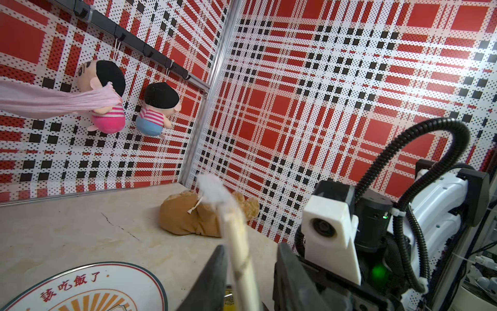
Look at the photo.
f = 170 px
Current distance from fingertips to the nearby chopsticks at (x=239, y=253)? 1.2 in.
